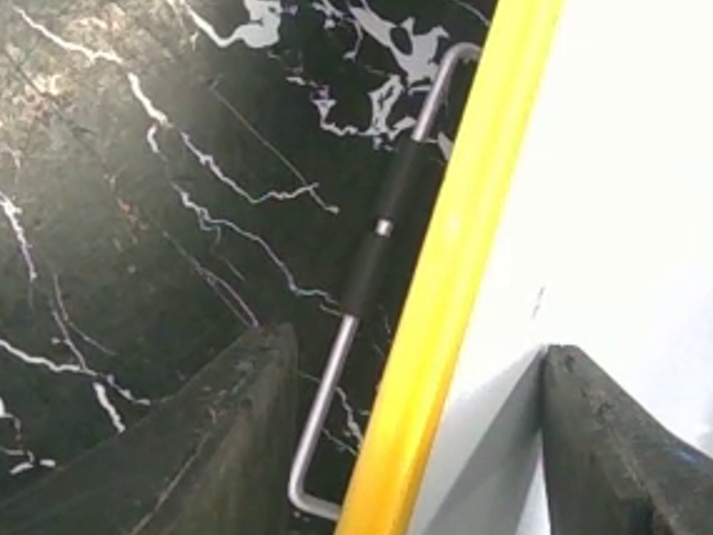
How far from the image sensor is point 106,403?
0.318 metres

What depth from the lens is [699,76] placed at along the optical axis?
17.9cm

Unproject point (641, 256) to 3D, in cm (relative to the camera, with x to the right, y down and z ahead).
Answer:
(4.6, -0.2, 17.0)

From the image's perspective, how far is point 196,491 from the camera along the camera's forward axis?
9.2cm

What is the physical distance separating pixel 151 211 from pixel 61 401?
0.196ft

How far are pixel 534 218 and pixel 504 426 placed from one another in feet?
0.085

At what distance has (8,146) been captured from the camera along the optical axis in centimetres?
30.8

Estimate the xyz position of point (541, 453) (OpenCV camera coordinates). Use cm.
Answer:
(2.5, 2.5, 14.4)

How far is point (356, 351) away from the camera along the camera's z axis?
0.341m

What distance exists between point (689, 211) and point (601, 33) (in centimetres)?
7.2

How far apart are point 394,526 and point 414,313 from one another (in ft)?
0.073

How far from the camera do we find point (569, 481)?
11.3 centimetres

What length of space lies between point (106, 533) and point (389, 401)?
40 millimetres

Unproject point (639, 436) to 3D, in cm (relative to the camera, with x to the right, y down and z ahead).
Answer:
(2.7, 1.6, 10.3)

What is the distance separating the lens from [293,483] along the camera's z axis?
0.332m

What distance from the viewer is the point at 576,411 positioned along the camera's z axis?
114 mm

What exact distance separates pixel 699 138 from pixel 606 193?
5.0 cm

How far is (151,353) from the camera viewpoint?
0.322 m
